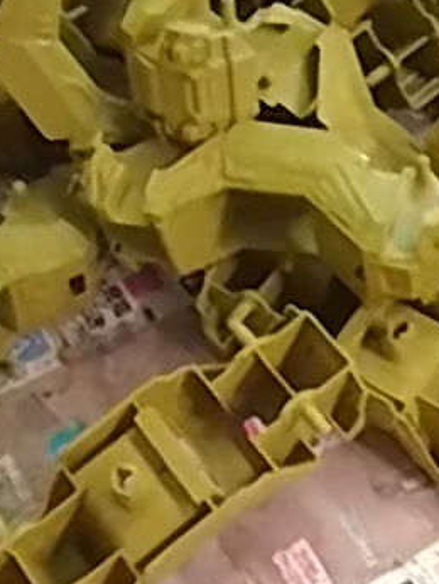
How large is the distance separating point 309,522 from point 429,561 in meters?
0.052

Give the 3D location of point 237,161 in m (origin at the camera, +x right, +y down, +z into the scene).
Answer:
(0.007, -0.054, 0.435)

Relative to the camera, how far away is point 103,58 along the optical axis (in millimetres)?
513

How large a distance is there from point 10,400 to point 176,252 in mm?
104

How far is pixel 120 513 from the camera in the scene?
15.57 inches

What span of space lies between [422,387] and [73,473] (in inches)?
5.59

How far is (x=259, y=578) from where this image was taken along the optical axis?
1.432 feet

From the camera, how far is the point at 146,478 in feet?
1.279

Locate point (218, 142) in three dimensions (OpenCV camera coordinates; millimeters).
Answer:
(0, -62, 440)

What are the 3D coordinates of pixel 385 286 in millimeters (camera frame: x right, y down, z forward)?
(67, -2, 422)

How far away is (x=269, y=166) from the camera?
433mm

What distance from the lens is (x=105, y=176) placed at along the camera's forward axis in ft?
1.453

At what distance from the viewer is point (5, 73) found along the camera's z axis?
453 millimetres

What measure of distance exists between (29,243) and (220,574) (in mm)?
160

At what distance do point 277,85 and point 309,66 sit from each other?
0.060 feet

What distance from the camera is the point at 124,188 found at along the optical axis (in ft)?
1.468

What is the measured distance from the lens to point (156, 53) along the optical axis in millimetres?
430
